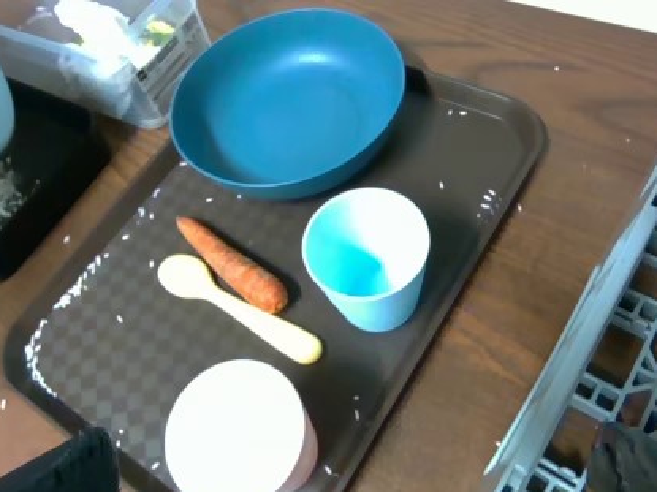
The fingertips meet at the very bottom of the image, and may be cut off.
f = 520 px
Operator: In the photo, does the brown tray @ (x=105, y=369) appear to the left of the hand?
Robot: Yes.
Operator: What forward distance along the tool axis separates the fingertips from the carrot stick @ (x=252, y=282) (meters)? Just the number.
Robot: 0.27
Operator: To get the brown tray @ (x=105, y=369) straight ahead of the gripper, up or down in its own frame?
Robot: down
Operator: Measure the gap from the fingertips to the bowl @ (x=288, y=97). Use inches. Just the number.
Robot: 17
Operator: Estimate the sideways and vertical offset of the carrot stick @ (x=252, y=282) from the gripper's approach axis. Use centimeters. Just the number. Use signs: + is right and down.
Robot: (-7, 8)
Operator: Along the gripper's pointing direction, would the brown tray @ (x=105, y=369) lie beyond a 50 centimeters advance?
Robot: No.
